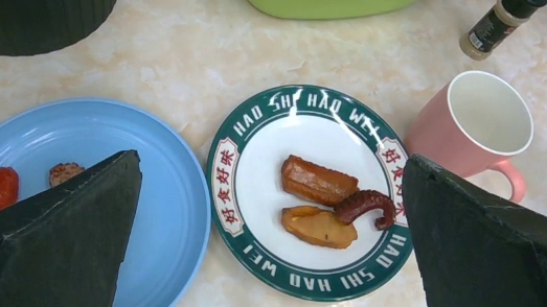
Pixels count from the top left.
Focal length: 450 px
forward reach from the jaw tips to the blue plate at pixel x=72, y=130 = 15.1 cm.
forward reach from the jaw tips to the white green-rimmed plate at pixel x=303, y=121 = 19.5 cm.
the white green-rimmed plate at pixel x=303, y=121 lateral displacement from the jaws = Right: 3.6 cm.
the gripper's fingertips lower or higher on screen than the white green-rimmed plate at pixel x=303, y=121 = Lower.
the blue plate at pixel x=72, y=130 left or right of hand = Left.
